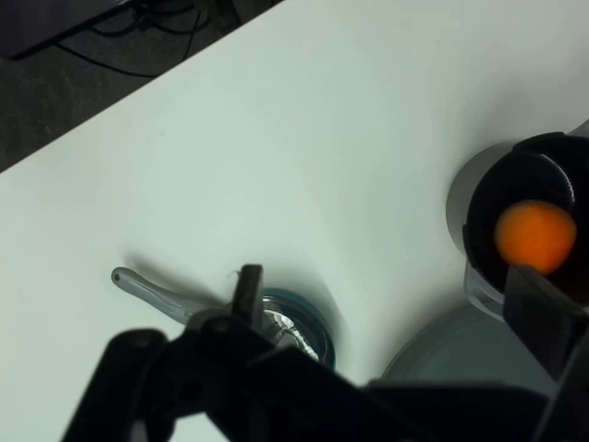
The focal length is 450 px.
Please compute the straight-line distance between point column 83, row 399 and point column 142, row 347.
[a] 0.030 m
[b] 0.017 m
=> b
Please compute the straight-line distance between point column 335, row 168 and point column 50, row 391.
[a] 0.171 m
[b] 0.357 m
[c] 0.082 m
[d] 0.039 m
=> b
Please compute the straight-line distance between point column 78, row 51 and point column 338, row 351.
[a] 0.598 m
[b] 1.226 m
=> b
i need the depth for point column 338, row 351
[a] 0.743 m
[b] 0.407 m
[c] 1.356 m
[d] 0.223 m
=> b
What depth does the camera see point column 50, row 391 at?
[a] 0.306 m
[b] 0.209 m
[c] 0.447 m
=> c
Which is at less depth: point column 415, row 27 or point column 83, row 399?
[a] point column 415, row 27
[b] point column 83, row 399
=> b
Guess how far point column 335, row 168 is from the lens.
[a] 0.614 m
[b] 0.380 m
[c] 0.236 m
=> b
